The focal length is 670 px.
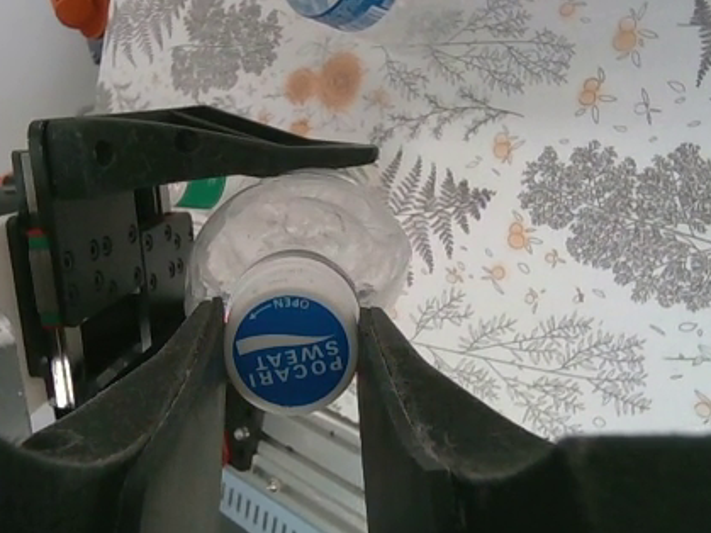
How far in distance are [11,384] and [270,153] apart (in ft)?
0.377

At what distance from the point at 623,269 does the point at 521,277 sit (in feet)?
0.203

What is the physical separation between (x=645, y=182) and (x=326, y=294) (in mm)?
309

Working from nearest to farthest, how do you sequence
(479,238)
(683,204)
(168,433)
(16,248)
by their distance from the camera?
(168,433)
(16,248)
(683,204)
(479,238)

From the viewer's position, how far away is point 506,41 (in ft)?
1.439

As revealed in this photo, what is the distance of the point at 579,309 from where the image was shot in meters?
0.411

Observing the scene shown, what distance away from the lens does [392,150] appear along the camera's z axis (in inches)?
19.41

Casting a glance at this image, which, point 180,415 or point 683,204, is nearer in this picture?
point 180,415

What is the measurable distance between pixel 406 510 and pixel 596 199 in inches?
14.62

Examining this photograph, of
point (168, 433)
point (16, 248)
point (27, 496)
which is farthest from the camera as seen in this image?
point (16, 248)

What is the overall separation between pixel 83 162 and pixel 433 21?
1.160ft

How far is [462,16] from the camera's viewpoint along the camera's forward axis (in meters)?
0.458

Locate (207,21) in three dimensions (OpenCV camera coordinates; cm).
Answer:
(-14.3, -23.7, 62.4)

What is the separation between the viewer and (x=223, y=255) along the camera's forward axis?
7.25 inches

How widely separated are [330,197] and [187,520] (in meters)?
0.139

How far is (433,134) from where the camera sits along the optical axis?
473 millimetres

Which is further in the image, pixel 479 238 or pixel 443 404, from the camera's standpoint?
pixel 479 238

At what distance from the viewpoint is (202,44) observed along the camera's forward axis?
62.9 cm

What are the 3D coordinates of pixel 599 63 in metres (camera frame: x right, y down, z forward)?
(0.145, -0.121, 0.403)

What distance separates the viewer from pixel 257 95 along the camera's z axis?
58.1cm

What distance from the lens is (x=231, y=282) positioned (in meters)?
0.180

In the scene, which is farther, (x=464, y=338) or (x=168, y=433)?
(x=464, y=338)

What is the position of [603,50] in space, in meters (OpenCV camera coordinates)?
(0.147, -0.129, 0.402)
